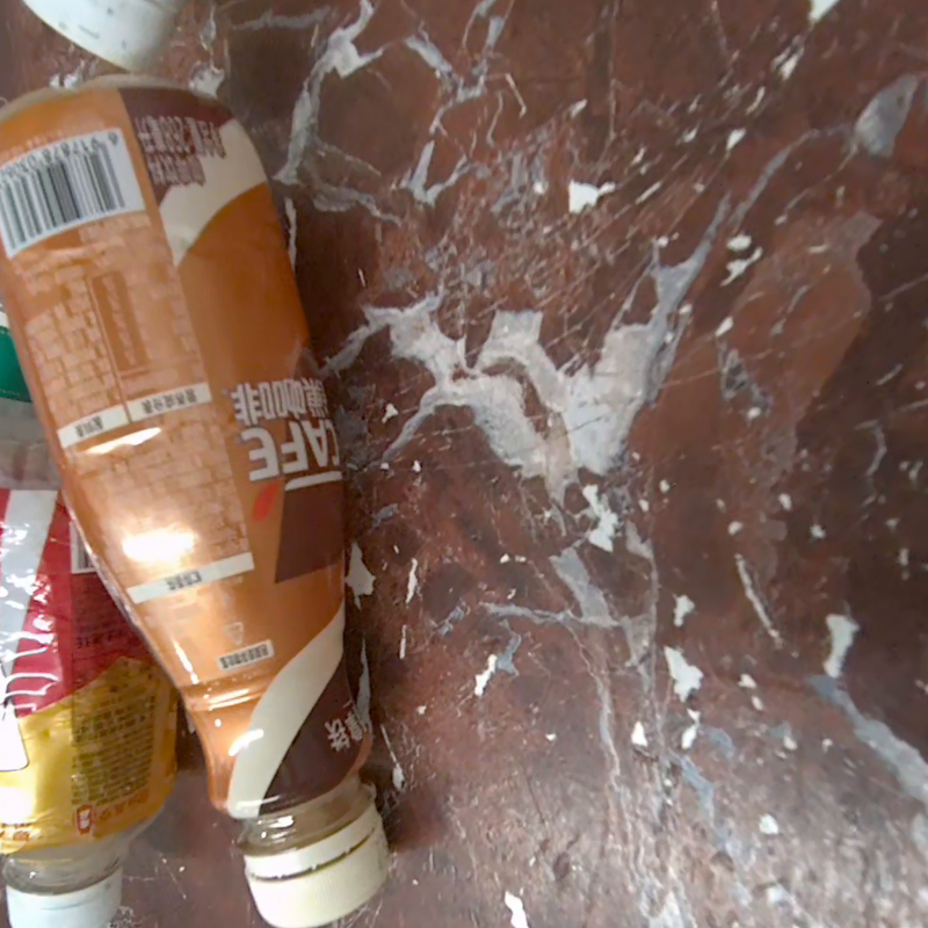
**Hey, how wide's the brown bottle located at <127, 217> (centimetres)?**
5.2

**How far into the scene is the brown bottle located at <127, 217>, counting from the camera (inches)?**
5.6

